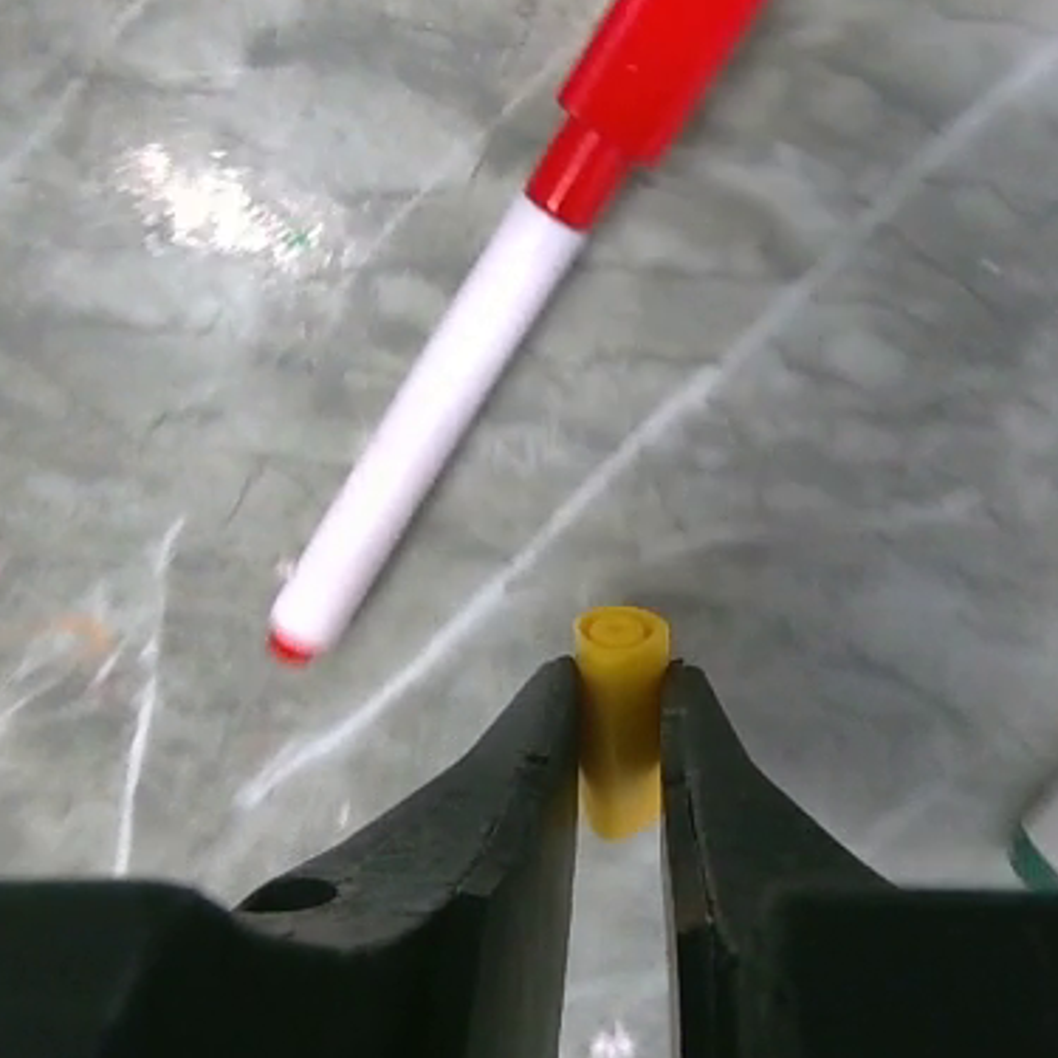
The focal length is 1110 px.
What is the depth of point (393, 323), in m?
0.139
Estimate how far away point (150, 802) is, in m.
0.172
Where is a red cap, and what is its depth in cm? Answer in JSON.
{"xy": [684, 9], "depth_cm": 11.3}
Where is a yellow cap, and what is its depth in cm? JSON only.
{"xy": [622, 644], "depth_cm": 13.6}
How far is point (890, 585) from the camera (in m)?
0.159
